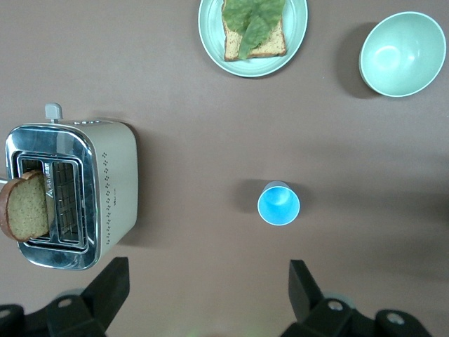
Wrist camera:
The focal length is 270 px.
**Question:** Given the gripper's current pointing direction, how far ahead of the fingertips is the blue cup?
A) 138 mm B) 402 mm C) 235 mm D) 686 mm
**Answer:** B

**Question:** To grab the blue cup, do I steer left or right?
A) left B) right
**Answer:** B

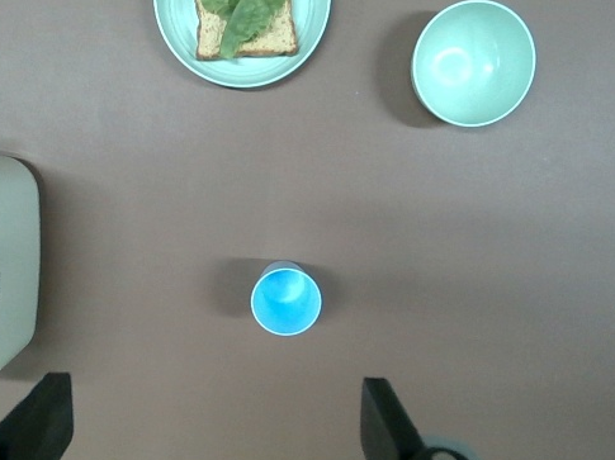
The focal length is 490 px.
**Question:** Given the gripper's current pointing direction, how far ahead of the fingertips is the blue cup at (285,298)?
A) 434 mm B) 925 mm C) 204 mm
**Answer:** A

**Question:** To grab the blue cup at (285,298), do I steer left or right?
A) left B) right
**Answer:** B

